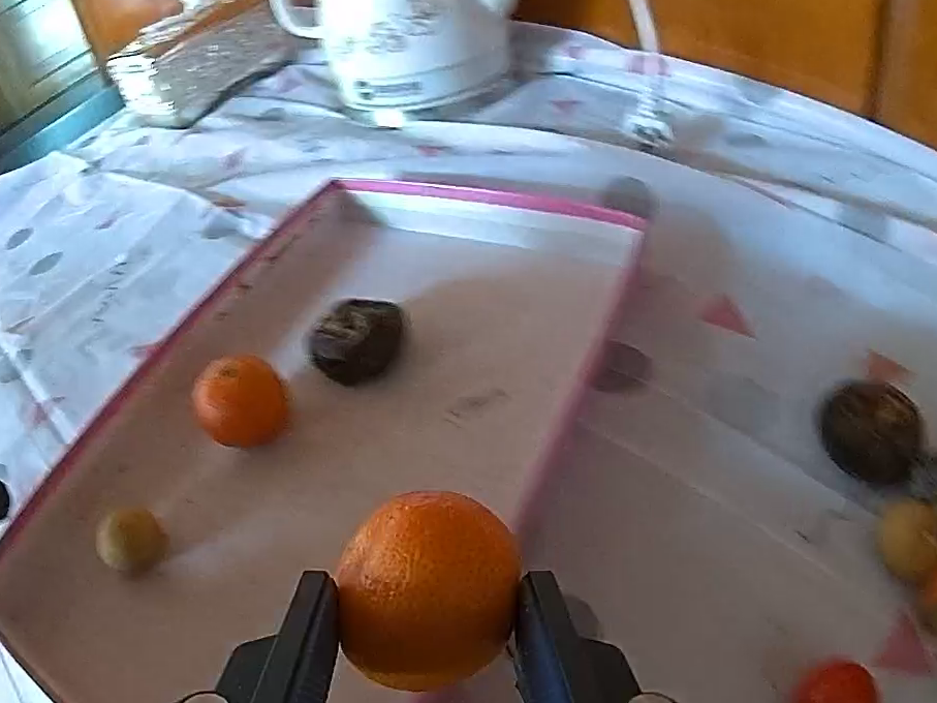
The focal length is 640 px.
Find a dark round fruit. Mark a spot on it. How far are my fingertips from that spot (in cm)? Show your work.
Where the fingertips would meet: pixel (431, 592), depth ~ 12.9 cm
Dark round fruit: pixel (356, 338), depth ~ 26.9 cm
Ahead = object depth - fingertip depth = 26.9 - 12.9 = 14.0 cm
Right of the fingertips ~ -3.1 cm
Down from the fingertips ~ -7.0 cm
Total distance = sqrt(ahead**2 + right**2 + down**2) = sqrt(14.0**2 + (-3.1)**2 + (-7.0)**2) = 16.0 cm
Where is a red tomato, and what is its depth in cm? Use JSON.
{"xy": [835, 698], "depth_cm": 15.1}
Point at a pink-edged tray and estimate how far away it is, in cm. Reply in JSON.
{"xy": [562, 405], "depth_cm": 21.9}
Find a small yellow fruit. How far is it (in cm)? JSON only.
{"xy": [129, 539], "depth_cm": 22.9}
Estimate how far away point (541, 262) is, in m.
0.32
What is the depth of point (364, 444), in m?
0.26
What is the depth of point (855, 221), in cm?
27.7
